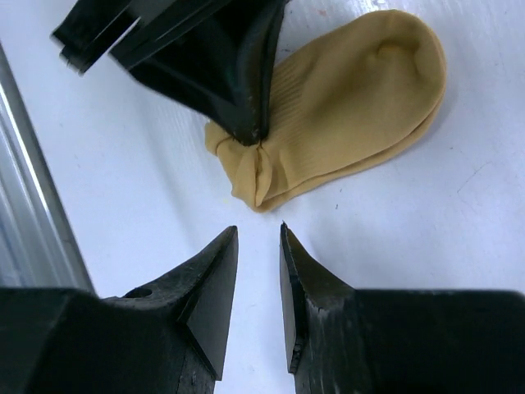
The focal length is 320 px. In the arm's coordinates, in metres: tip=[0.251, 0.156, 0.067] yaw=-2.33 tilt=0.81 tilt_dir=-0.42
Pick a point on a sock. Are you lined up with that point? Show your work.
Sock: pixel (358, 94)
Going straight down, the gripper lands at: (293, 213)
Gap right in the picture ≈ 0.039 m
Gap up in the picture ≈ 0.070 m
Picture right, in the arm's axes = (cos(yaw), sin(yaw)) = (cos(-2.33), sin(-2.33)) = (-0.688, -0.725)
Picture up, in the arm's axes = (-sin(yaw), cos(yaw)) = (0.725, -0.688)
Move = gap right · picture right + gap up · picture up = 0.039 · (-0.688, -0.725) + 0.070 · (0.725, -0.688) = (0.024, -0.076) m
New position = tip + move = (0.251, 0.156) + (0.024, -0.076) = (0.275, 0.080) m
Distance to move = √(0.024² + (-0.076)²) = 0.080 m
Lined up (within 0.02 m)? 0.080 ≥ 0.02, so no
